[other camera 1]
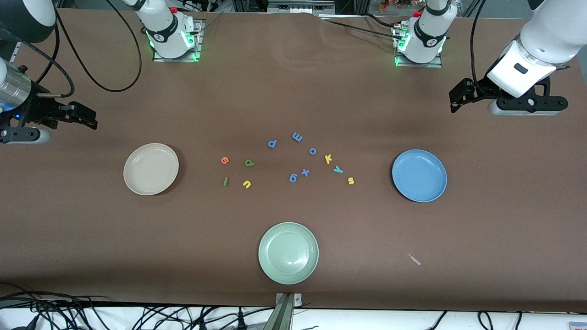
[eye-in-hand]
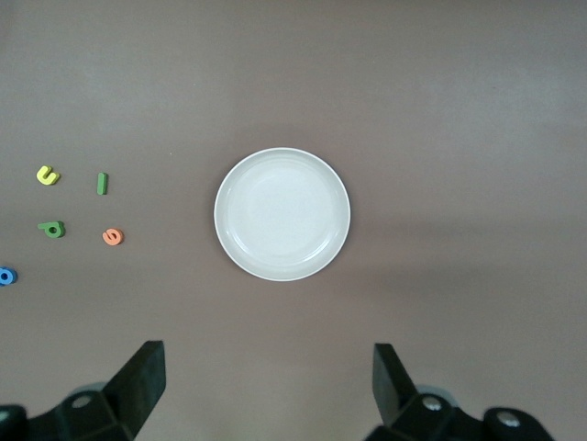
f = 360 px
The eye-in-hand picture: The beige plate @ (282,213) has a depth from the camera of 538 millimeters.
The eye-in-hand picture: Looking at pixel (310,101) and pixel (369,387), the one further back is pixel (369,387).
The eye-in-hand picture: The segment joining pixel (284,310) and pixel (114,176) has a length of 331 millimeters.
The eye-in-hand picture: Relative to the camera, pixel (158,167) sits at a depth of 522 millimeters.
